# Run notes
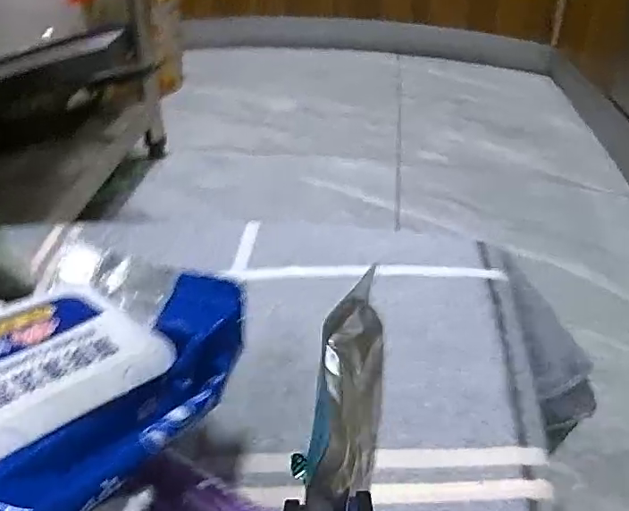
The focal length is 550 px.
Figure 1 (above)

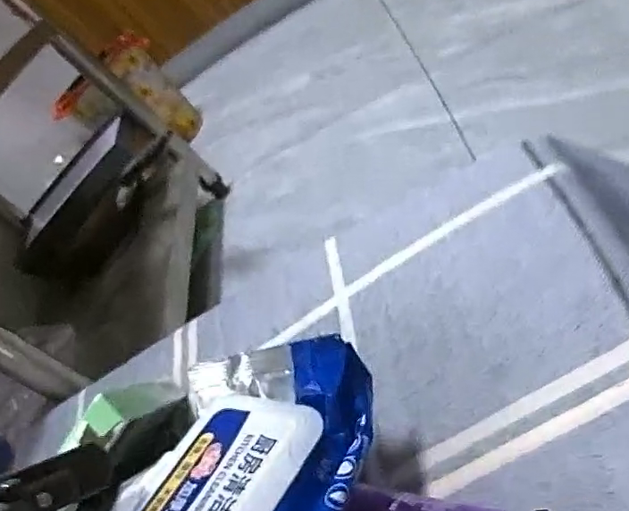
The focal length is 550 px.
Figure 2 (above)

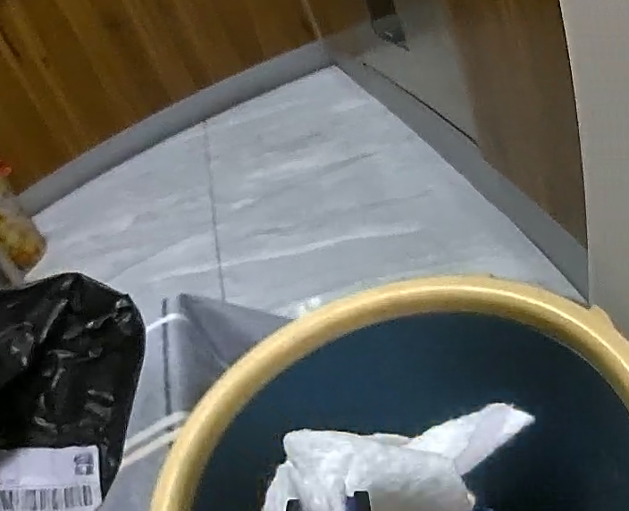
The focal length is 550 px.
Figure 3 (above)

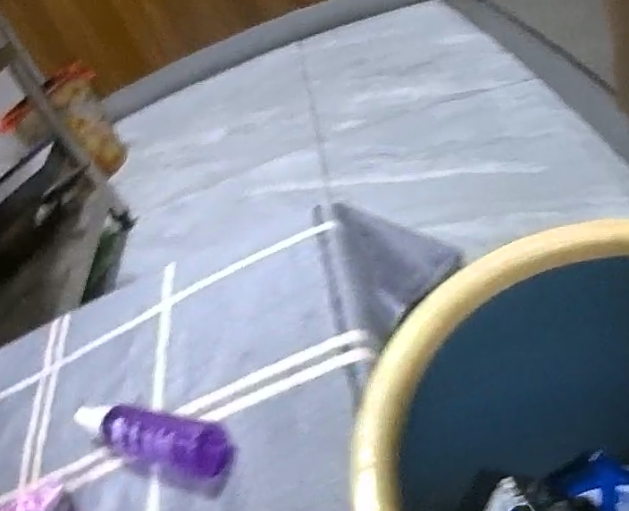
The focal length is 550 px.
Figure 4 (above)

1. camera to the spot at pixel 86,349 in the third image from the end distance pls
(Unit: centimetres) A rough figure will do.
73 centimeters.
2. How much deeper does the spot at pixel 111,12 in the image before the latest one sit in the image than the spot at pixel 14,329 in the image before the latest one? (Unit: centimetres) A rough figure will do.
129 centimeters.
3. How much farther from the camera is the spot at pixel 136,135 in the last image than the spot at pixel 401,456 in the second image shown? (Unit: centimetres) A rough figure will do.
131 centimeters.
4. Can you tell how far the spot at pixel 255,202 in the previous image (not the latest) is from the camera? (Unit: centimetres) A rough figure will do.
111 centimeters.
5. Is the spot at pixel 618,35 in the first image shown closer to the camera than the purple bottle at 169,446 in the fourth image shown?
No.
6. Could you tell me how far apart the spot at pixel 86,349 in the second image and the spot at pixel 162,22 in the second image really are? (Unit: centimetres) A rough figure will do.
113 centimeters.
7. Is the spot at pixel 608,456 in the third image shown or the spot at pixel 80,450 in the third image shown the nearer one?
The spot at pixel 80,450 in the third image shown.
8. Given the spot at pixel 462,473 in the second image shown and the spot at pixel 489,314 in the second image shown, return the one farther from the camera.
The spot at pixel 489,314 in the second image shown.
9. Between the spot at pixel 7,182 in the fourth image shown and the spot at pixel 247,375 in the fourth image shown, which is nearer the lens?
The spot at pixel 247,375 in the fourth image shown.
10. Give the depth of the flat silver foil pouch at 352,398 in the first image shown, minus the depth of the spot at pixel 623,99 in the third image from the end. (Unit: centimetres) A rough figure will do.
-49 centimeters.
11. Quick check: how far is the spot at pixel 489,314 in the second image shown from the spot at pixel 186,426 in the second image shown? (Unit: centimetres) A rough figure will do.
15 centimeters.
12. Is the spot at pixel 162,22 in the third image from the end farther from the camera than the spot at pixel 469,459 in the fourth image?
Yes.
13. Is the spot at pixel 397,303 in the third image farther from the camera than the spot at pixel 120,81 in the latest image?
No.
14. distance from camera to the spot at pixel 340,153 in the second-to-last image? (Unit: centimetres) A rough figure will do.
116 centimeters.
